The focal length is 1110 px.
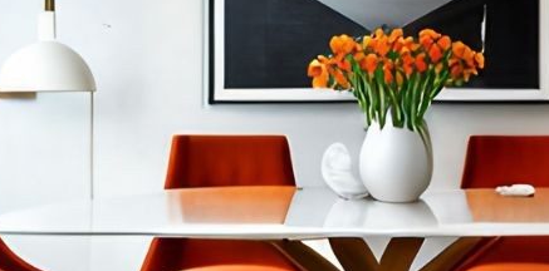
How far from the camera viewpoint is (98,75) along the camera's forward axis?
17.1ft

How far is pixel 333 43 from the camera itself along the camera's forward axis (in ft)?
10.5

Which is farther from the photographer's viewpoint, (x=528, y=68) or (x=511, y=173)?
(x=528, y=68)

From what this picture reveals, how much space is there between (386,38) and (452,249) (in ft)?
2.13

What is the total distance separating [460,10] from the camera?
5.01m

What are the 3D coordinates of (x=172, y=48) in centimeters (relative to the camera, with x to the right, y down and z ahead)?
(-47, -41, 520)

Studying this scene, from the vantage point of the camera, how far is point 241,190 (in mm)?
3811

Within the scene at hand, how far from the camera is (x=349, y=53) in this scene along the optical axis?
323 centimetres

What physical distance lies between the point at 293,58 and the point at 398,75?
191 centimetres

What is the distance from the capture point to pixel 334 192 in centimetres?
358

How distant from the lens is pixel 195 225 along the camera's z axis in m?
2.68

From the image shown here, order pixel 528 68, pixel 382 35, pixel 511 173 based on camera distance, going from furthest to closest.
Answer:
pixel 528 68
pixel 511 173
pixel 382 35

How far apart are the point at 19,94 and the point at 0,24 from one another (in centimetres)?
34

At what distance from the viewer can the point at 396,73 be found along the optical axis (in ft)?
10.6

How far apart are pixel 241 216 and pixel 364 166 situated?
1.79ft

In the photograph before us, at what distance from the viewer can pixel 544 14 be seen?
4.98 m

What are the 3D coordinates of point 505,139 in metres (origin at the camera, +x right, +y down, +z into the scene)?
(0.90, 0.02, 4.27)

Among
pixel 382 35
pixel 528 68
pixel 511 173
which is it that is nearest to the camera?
pixel 382 35

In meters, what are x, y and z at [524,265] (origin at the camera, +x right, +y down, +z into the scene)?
(0.88, 0.46, 3.87)

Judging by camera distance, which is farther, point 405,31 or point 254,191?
point 405,31

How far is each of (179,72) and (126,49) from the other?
0.87 ft

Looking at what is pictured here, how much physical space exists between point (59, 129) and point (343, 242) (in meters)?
2.42

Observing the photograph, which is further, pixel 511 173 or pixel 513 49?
pixel 513 49
